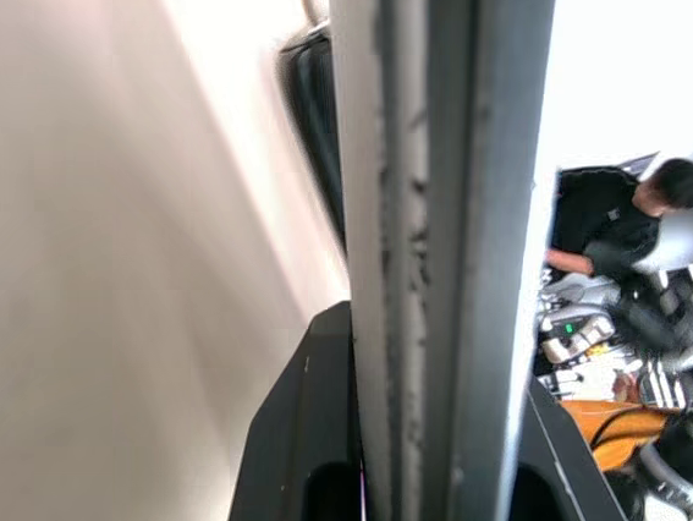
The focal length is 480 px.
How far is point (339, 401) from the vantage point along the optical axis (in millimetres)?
65

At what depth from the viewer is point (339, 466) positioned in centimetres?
6.0

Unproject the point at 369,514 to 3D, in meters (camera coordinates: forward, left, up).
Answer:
(0.062, -0.003, -0.033)

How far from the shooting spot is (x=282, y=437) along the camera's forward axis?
6.2 cm

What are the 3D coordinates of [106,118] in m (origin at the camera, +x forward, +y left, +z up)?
(0.124, 0.062, 0.037)

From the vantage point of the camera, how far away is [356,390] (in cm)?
6.7

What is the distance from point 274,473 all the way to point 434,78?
4.9cm

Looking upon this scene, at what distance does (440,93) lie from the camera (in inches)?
1.74

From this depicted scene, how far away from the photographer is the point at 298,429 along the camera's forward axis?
62 mm

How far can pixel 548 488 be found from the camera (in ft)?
0.198

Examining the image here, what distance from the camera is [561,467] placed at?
0.062 meters

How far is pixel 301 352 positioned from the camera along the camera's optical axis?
0.071 m

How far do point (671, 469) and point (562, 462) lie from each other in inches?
16.50

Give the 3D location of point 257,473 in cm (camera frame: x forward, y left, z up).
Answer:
(6.0, 1.1, -2.7)
